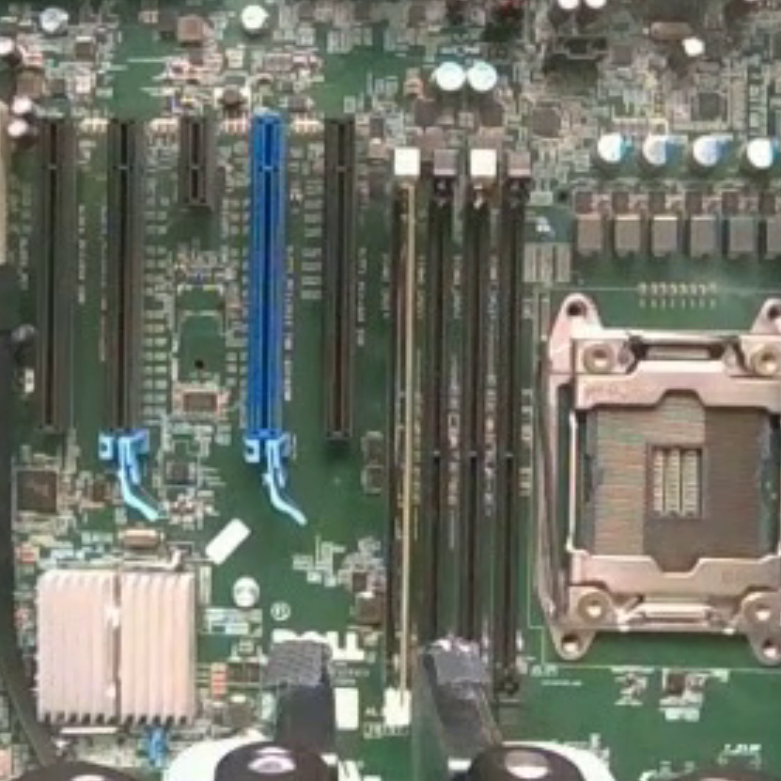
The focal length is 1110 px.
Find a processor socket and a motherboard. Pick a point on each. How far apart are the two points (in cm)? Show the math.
Processor socket: pixel (678, 435), depth ~ 31.0 cm
Motherboard: pixel (432, 286), depth ~ 31.5 cm
Difference in the image plane ~ 8.0 cm
Depth difference = 31.5 - 31.0 = 0.5 cm
Straight-line distance = sqrt(difference in the image plane**2 + depth difference**2) = sqrt(8.0**2 + 0.5**2) = 8.0 cm
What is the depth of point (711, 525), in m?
0.309
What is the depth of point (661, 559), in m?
0.310
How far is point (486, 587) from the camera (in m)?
0.313
